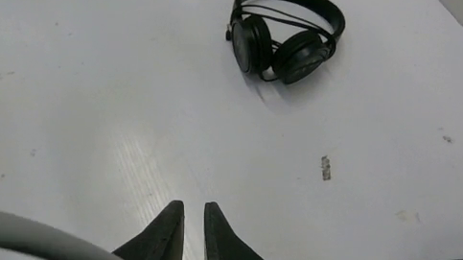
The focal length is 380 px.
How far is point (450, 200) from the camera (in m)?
0.43
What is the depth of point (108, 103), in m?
0.46
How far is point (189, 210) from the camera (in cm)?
41.1
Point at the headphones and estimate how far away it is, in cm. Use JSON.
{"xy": [296, 58], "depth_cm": 43.4}
